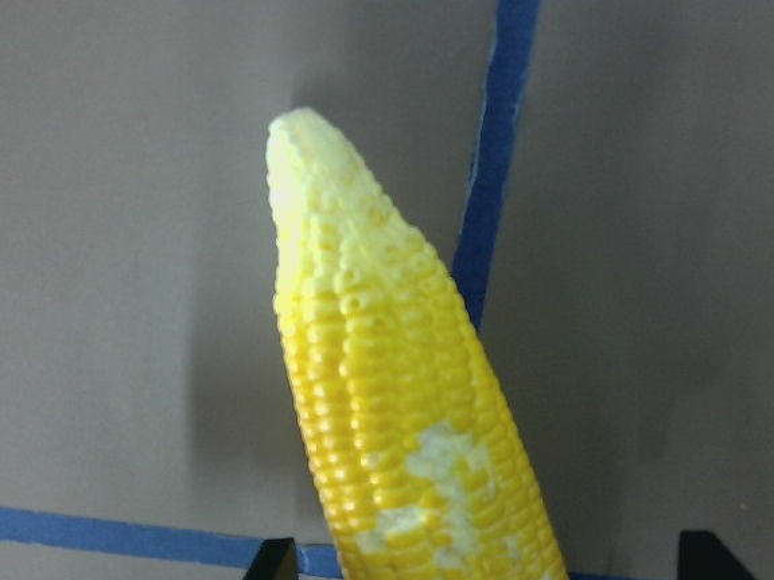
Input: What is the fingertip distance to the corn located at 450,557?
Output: 0.033 meters.
